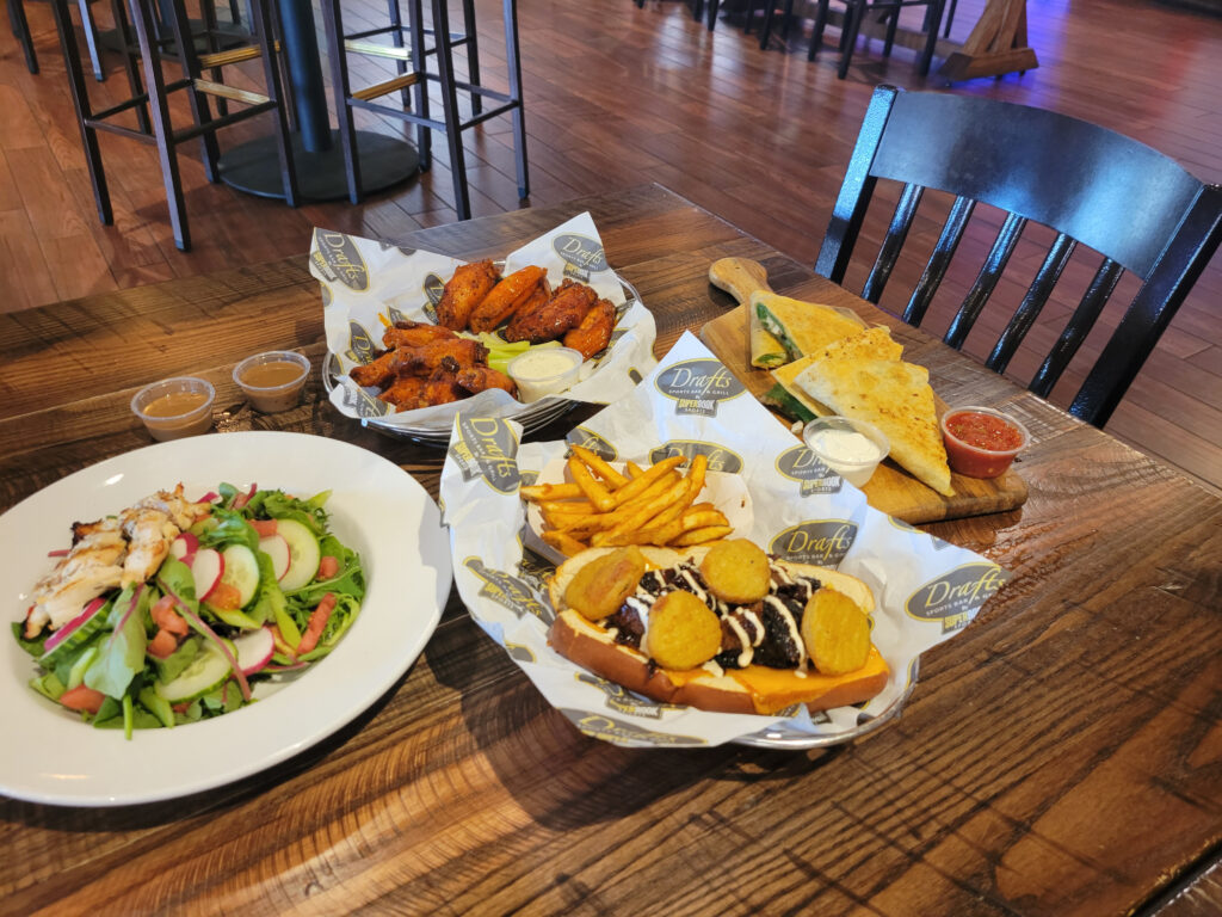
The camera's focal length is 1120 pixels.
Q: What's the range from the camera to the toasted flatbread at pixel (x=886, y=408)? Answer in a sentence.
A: The toasted flatbread at pixel (x=886, y=408) appears at a camera distance of 0.867 meters.
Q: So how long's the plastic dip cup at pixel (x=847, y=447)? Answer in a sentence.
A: Along its longest axis, the plastic dip cup at pixel (x=847, y=447) measures 0.061 meters.
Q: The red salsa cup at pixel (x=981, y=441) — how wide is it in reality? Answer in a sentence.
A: The estimated width of the red salsa cup at pixel (x=981, y=441) is 0.060 meters.
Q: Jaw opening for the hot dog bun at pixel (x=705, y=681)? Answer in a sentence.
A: The hot dog bun at pixel (x=705, y=681) has a width of 0.088 meters.
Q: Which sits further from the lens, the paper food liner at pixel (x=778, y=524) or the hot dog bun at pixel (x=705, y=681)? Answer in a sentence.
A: Of the hot dog bun at pixel (x=705, y=681) and the paper food liner at pixel (x=778, y=524), the one with the larger depth is the paper food liner.
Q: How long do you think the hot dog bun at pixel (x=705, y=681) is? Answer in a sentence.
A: Tip to tip, the hot dog bun at pixel (x=705, y=681) measures about 0.188 meters.
